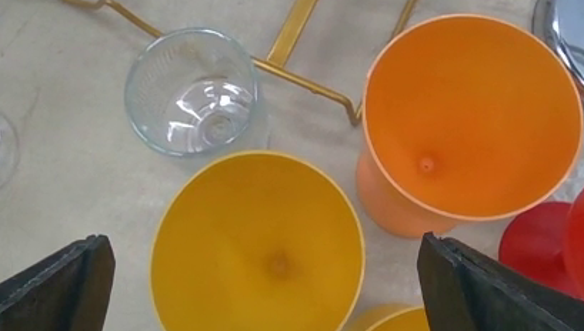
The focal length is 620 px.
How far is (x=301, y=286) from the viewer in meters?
0.31

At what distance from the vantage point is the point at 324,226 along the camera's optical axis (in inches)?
10.74

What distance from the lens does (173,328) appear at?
237 mm

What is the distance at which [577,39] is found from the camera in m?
0.39

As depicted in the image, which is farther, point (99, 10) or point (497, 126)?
point (99, 10)

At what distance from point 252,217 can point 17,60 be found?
9.71 inches

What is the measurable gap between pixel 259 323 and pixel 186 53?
0.15m

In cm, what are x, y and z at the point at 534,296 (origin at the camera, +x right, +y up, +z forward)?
(3.9, -2.1, 10.1)

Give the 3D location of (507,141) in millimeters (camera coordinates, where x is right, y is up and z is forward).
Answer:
(100, 11, 292)

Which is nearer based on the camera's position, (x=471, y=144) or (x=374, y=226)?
(x=471, y=144)

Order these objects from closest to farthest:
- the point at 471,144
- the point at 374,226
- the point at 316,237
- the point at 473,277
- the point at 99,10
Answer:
1. the point at 473,277
2. the point at 316,237
3. the point at 471,144
4. the point at 374,226
5. the point at 99,10

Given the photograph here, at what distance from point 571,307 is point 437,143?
24.4 centimetres

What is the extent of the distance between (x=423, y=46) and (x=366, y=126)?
4.7 cm

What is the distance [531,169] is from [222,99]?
7.46 inches

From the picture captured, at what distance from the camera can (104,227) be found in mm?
408

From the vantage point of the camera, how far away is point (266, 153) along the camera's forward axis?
0.24 metres

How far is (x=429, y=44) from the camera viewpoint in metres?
0.26

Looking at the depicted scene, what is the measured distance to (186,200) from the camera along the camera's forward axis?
0.25 meters

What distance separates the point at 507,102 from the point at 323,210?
97 millimetres

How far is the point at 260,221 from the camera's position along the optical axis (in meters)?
0.30

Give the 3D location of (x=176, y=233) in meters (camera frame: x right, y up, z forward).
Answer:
(-0.047, -0.027, 0.251)

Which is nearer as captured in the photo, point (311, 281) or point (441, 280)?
point (441, 280)

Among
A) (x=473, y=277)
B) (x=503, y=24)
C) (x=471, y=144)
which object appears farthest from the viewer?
(x=471, y=144)
